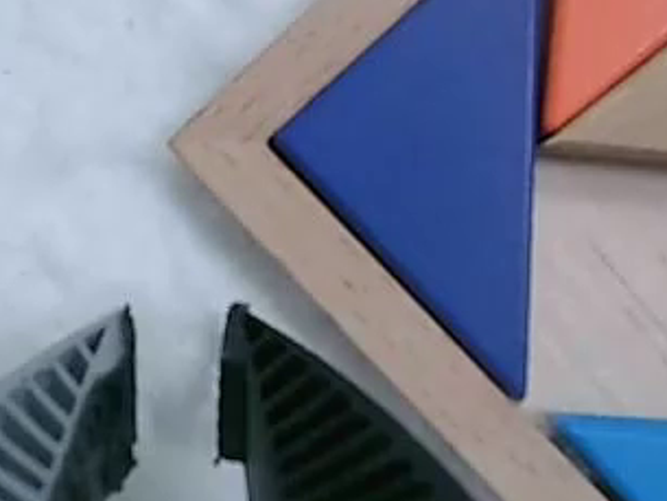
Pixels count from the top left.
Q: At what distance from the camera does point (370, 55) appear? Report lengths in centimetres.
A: 13.2
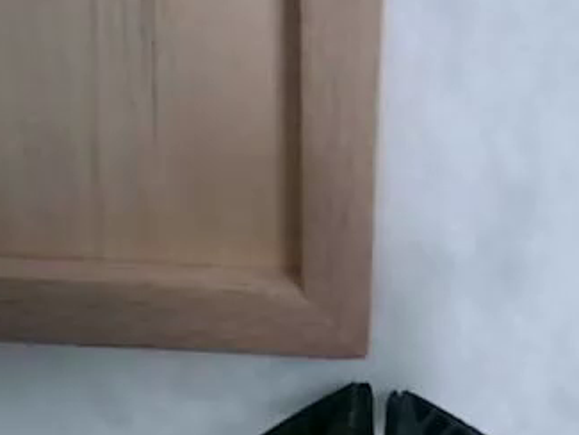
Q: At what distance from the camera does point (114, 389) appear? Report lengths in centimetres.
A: 13.0
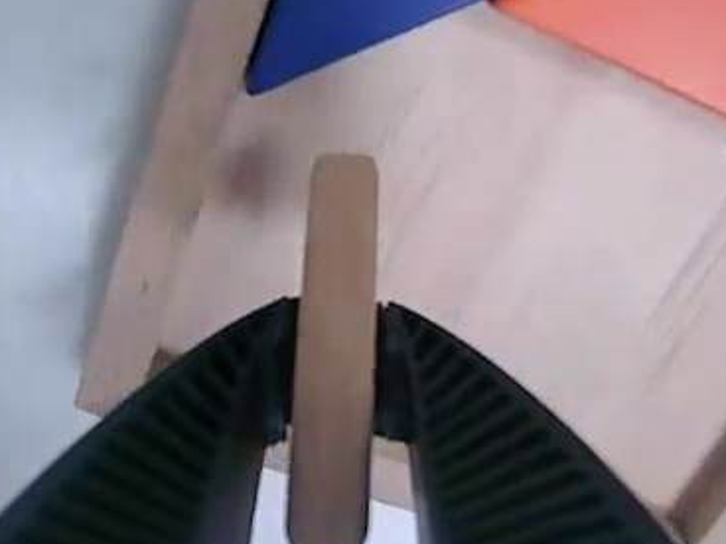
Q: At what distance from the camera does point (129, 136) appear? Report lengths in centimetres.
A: 13.5
